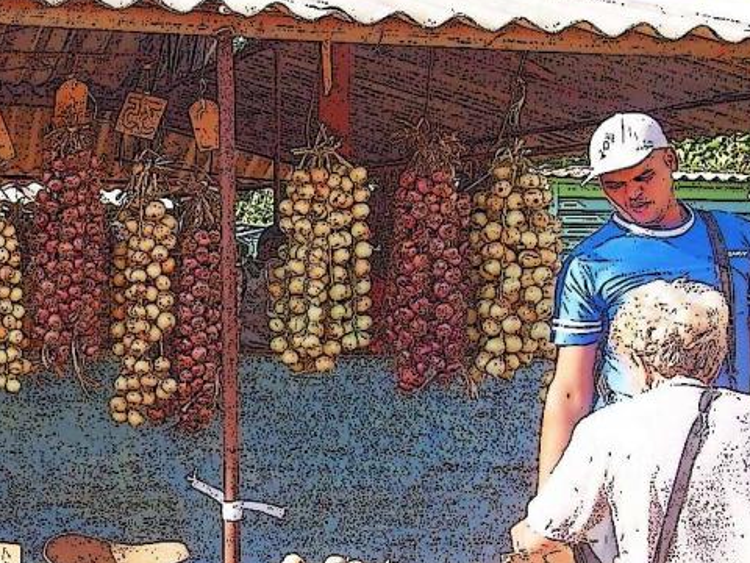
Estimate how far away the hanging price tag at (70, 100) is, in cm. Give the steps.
Edges: (72, 77), (72, 127)
Actual size ~ 17.9 cm
Apparent size = 127 - 77 = 50 px
Focal length ~ 1450 px
Depth = focal length * actual size / apparent size = 1450 * 17.9 / 50 = 519.1 cm
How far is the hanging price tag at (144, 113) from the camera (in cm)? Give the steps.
Edges: (147, 93), (134, 137)
Actual size ~ 17.2 cm
Apparent size = sqrt((147 - 134)**2 + (137 - 93)**2) = 46 px
Depth = focal length * actual size / apparent size = 1450 * 17.2 / 46 = 542.2 cm
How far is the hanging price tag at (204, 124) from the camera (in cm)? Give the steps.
Edges: (201, 98), (209, 151)
Actual size ~ 19.6 cm
Apparent size = sqrt((209 - 201)**2 + (151 - 98)**2) = 54 px
Depth = focal length * actual size / apparent size = 1450 * 19.6 / 54 = 526.3 cm
